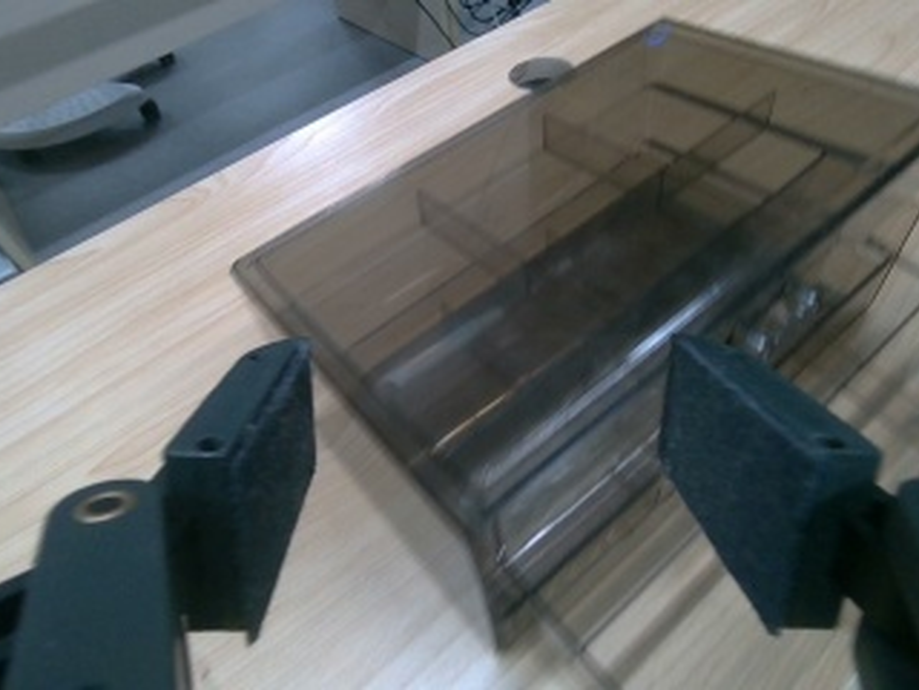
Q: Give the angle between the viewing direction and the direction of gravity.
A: 39 degrees.
